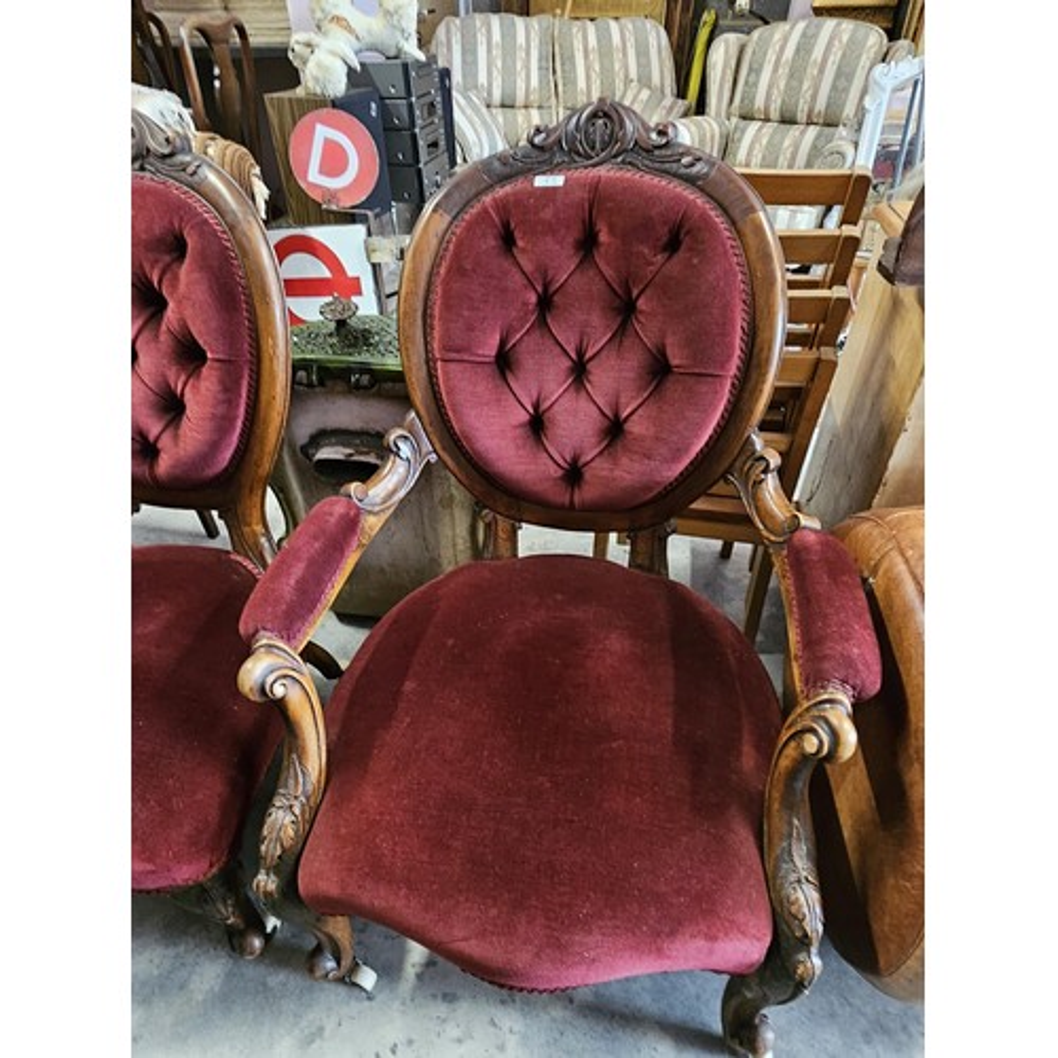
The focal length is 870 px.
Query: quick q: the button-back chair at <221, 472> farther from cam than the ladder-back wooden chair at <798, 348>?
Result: no
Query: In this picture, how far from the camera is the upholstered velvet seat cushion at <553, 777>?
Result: Estimated at 1.0 m.
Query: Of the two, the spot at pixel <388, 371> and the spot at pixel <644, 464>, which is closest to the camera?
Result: The spot at pixel <644, 464> is nearer the lens.
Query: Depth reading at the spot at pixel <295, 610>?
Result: 1.0 m, roughly.
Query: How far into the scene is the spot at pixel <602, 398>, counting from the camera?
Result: I'd say 1.2 m.
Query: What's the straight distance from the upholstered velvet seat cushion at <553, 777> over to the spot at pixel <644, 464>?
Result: Approximately 0.4 m.
